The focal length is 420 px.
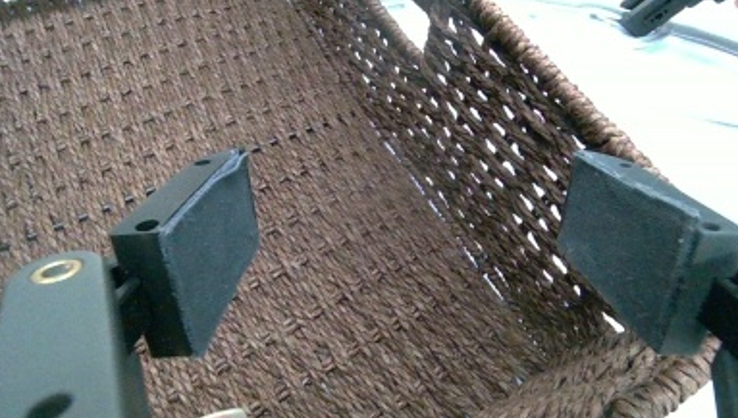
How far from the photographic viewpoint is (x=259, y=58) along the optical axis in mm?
289

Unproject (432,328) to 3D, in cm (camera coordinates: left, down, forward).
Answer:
(-3.2, 6.0, 20.8)

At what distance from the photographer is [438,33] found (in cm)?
18.4

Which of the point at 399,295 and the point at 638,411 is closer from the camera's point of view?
the point at 638,411

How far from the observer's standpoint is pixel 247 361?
0.638ft

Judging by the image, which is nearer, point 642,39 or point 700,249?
point 700,249

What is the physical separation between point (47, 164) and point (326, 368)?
19.1cm

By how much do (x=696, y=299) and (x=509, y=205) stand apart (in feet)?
0.37

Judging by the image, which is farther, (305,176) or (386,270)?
(305,176)

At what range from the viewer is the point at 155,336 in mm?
78

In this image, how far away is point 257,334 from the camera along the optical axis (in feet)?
0.66

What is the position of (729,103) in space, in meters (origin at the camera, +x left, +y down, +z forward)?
(-0.277, -0.082, 0.309)

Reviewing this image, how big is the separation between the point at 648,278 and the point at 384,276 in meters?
0.15

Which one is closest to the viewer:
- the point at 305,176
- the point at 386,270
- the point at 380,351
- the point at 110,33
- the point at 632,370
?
the point at 632,370

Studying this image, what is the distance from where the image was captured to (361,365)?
0.647 ft

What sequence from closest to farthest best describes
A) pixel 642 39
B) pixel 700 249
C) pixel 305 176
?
1. pixel 700 249
2. pixel 305 176
3. pixel 642 39

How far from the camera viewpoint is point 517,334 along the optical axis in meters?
0.21

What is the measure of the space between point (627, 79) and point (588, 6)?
8.5 cm

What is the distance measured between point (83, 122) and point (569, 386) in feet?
0.93

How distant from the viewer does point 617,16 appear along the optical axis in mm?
349

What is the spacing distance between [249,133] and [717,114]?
1.108ft

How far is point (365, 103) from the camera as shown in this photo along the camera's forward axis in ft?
0.88

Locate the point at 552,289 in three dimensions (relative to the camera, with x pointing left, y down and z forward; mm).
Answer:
(-81, 36, 180)
